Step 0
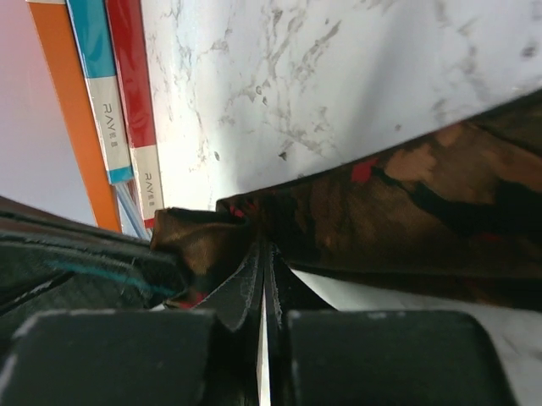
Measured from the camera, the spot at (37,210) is 0.115 m away.
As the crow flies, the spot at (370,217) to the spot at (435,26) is 0.050 m.
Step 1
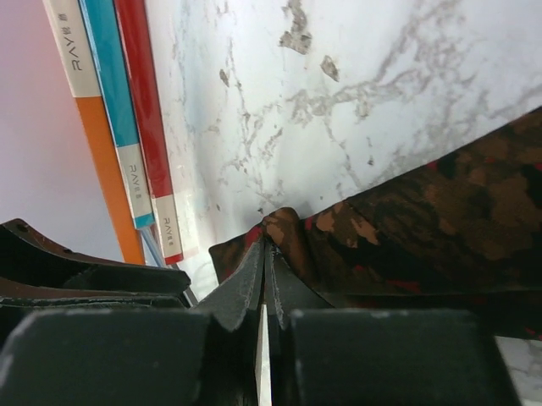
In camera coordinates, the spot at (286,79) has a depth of 0.129 m.
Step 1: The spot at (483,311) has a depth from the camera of 0.079 m.
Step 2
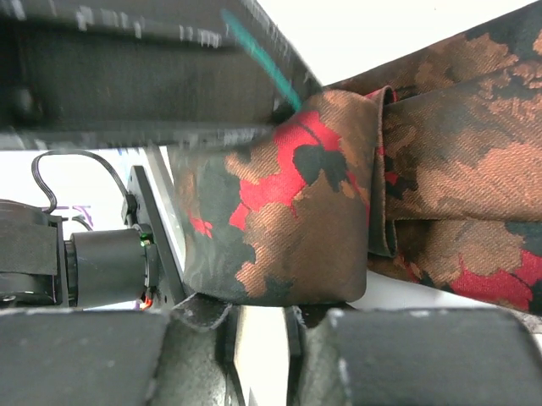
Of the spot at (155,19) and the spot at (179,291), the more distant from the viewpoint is the spot at (179,291).
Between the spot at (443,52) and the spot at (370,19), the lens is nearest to the spot at (443,52).
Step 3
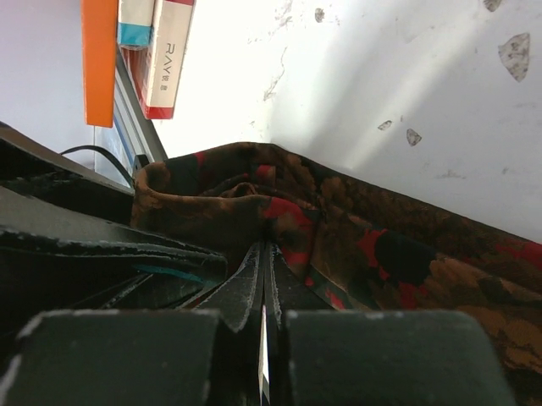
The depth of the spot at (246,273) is 0.105 m.
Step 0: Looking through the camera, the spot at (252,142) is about 0.150 m away.
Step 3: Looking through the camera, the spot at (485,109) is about 0.090 m away.
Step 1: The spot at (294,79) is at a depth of 0.124 m.
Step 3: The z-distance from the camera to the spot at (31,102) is 0.478 m.
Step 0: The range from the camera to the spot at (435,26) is 0.072 m.
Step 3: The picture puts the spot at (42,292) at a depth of 0.079 m.
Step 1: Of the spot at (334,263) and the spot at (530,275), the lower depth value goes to the spot at (530,275).
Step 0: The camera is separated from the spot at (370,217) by 0.095 m.
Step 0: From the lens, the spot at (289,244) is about 0.135 m away.
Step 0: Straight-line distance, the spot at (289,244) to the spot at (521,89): 0.091 m.
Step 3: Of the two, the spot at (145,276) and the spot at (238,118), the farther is the spot at (238,118).
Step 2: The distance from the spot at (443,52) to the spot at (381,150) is 0.029 m.
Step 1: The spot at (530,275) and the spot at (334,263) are 0.059 m apart.
